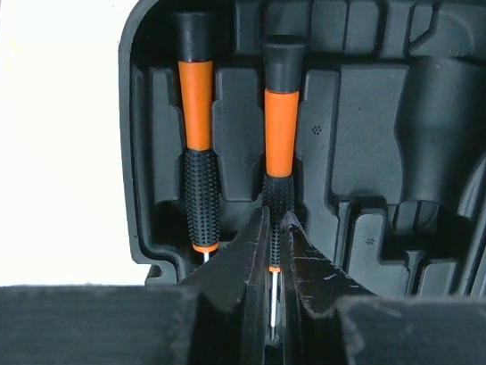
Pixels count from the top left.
Euclidean distance to the black case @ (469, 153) from fingertips - 8.8 centimetres
fingers to the screwdriver @ (193, 21) forward along the tool axis - 3.6 centimetres
the screwdriver @ (193, 21) left or right of hand - left
